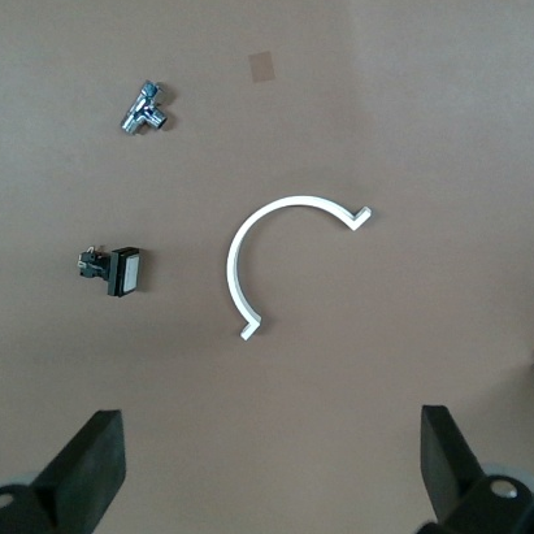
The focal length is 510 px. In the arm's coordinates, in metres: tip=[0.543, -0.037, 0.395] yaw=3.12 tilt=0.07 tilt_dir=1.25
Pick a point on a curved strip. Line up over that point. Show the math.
Curved strip: pixel (352, 221)
Spot straight below the gripper: (305, 227)
Error right in the picture ≈ 0.051 m
Error up in the picture ≈ 0.008 m
Picture right, in the arm's axes = (cos(yaw), sin(yaw)) = (cos(3.12), sin(3.12)) = (-1.000, 0.022)
Picture up, in the arm's axes = (-sin(yaw), cos(yaw)) = (-0.022, -1.000)
Move = error right * picture right + error up * picture up = 0.051 * (-1.000, 0.022) + 0.008 * (-0.022, -1.000) = (-0.051, -0.007) m
Target = tip + move = (0.543, -0.037) + (-0.051, -0.007) = (0.492, -0.044) m
Distance to move = sqrt((-0.051)^2 + (-0.007)^2) = 0.051 m
Lined up already (within 0.02 m)? 0.051 >= 0.02, so no
